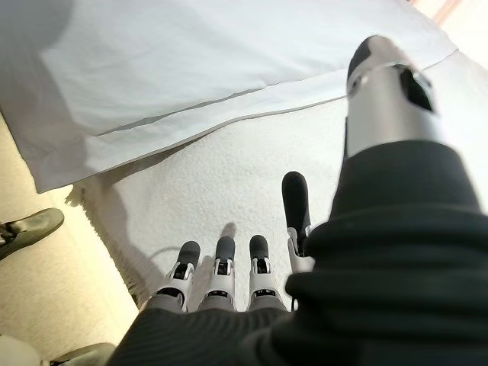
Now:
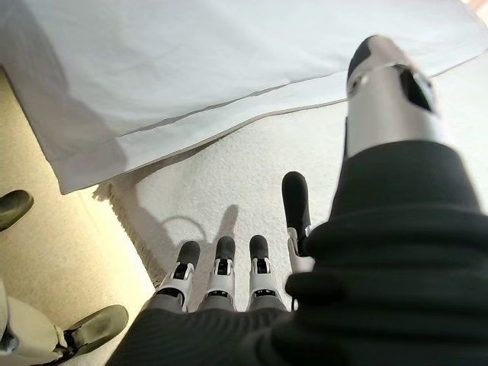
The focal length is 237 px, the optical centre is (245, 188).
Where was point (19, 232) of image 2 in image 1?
out of view
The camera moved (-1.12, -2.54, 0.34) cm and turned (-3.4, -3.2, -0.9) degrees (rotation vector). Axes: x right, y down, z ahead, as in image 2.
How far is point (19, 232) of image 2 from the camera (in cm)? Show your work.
In image 1: out of view, so can't triangulate
Estimated depth ≈ 59.2 cm
